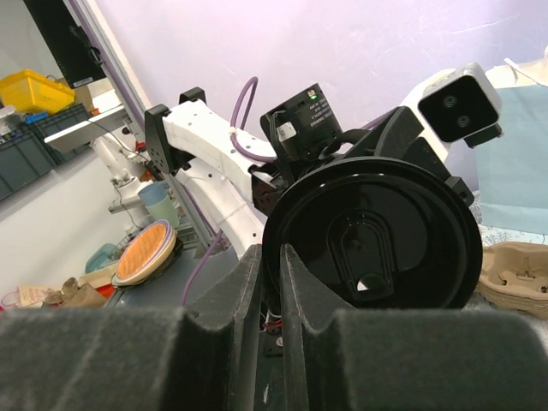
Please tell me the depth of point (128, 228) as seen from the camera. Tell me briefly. Close to 3.005 meters.
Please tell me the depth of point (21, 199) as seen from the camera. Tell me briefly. Close to 2.213 meters.
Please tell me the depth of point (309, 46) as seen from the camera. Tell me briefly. Close to 0.684 meters.
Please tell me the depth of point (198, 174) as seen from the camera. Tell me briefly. Close to 0.524 meters.
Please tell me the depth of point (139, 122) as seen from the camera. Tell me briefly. Close to 0.787 meters.
